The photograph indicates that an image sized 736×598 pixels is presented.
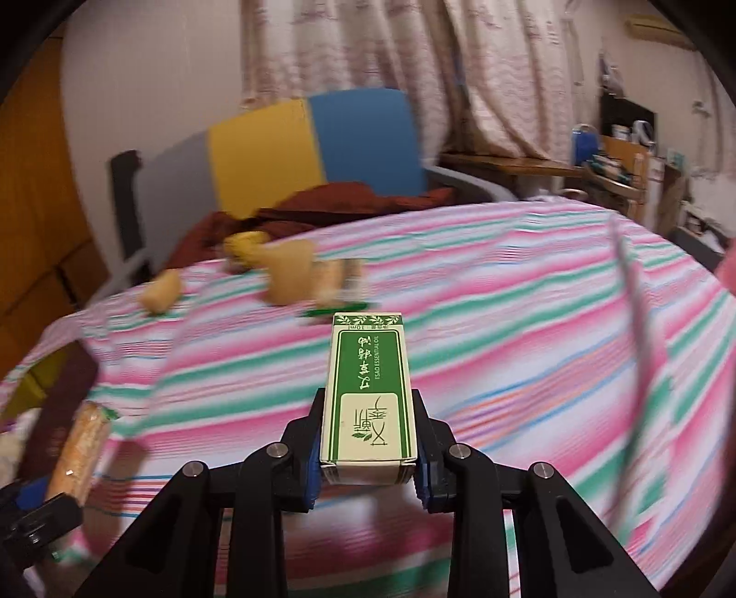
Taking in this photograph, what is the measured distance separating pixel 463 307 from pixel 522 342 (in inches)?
2.53

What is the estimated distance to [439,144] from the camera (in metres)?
1.038

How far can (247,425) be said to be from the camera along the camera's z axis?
169mm

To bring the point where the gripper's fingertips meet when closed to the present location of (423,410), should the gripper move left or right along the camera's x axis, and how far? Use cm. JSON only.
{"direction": "right", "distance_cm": 2.0}

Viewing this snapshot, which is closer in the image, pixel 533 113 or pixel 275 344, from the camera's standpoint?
pixel 275 344

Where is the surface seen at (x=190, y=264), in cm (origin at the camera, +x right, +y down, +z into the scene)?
(-38.7, -12.9, 53.2)

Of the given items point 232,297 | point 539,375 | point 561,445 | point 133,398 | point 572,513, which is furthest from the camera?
point 232,297

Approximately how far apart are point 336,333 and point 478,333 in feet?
0.459

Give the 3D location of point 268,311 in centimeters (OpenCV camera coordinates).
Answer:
(-10.0, -1.2, 27.9)

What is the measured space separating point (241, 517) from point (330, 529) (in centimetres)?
8.3

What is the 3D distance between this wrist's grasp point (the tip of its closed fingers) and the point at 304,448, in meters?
0.052

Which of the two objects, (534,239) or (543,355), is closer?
(543,355)

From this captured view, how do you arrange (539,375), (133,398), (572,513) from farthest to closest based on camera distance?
(133,398)
(539,375)
(572,513)

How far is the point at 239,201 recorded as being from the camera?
852 millimetres

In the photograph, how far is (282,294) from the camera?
0.276m

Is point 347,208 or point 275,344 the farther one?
point 347,208

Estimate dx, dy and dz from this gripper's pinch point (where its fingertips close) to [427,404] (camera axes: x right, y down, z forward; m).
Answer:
(0.037, 0.014, 0.040)

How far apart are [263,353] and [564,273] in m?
0.329

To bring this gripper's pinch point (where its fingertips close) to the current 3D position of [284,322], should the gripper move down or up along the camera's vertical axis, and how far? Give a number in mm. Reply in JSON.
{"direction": "up", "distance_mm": 37}

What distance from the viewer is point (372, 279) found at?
30.3 cm

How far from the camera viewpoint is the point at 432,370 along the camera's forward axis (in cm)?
19.2

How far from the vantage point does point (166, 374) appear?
22.1cm

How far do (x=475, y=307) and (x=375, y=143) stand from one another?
876 millimetres

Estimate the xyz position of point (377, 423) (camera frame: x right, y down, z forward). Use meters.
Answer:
(0.004, 0.033, 0.089)

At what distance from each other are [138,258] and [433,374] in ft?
3.683

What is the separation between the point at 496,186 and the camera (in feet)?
2.126

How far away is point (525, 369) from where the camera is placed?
17.6 cm
